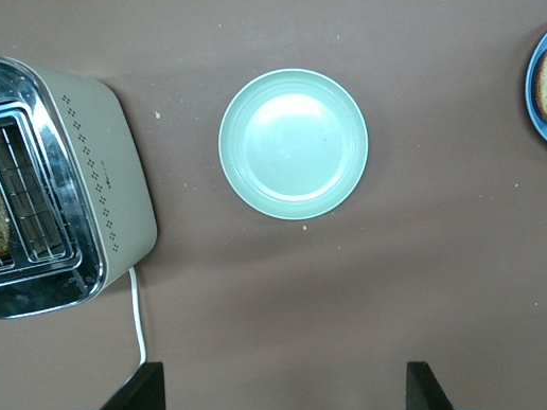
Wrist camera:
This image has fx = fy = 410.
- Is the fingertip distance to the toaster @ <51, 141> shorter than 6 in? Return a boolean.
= False
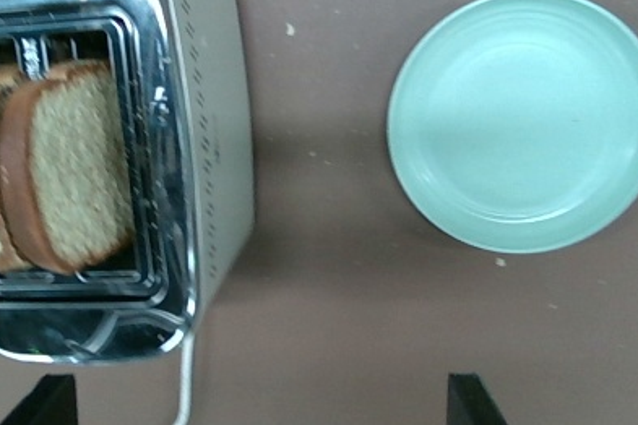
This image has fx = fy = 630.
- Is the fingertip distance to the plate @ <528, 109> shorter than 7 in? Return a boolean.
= False
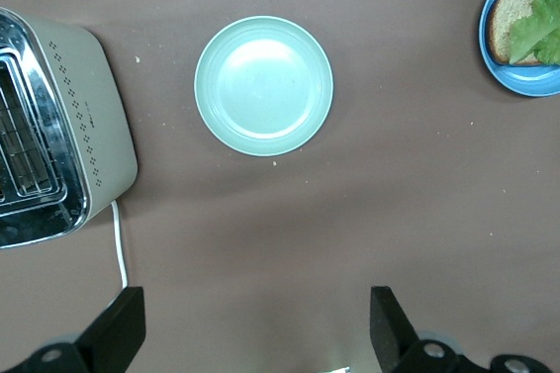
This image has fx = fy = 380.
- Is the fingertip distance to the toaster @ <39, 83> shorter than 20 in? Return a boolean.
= True
